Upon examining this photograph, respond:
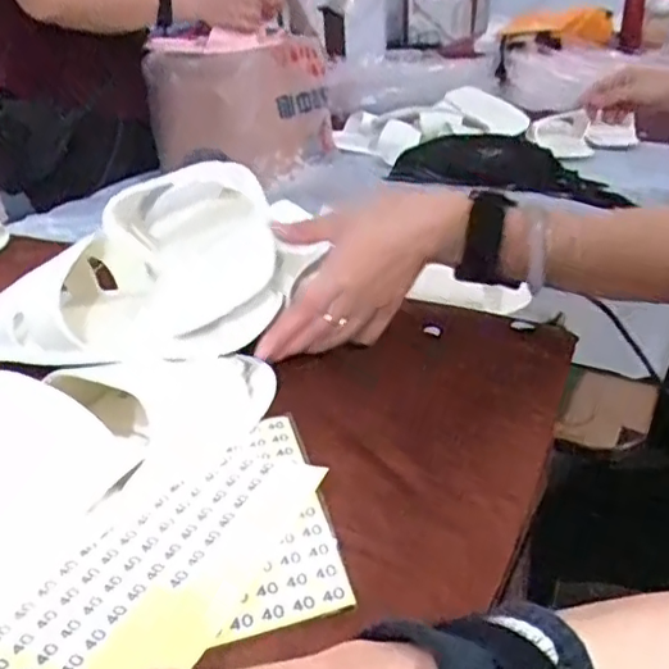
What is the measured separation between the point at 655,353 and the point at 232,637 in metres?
0.483

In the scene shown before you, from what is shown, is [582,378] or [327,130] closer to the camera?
[582,378]

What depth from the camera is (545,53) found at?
7.582 feet

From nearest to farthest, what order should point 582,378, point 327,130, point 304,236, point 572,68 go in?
point 304,236 < point 582,378 < point 327,130 < point 572,68

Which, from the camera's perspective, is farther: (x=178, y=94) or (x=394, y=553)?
(x=178, y=94)

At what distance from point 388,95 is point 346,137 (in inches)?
30.06

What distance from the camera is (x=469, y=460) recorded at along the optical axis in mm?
414

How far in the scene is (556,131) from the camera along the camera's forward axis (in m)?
1.622

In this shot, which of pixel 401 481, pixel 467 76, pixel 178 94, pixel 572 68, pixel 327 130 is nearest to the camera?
pixel 401 481

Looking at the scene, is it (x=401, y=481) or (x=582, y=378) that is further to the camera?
(x=582, y=378)

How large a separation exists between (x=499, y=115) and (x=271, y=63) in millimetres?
765

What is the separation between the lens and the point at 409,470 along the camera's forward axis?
40.0 centimetres

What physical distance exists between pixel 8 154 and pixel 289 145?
0.566m

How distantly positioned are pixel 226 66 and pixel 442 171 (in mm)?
419

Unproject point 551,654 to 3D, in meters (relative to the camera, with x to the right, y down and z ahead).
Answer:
(0.076, 0.112, 0.252)

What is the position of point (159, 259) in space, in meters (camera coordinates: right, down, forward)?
(-0.137, -0.059, 0.563)

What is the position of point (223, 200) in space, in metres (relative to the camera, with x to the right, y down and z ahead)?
(-0.086, -0.104, 0.556)

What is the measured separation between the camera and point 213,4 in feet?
4.308

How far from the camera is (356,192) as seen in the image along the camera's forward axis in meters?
1.313

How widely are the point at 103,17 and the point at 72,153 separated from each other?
0.927 feet

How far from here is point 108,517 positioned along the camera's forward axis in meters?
0.373

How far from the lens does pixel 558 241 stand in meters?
0.498

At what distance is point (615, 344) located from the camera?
624 millimetres
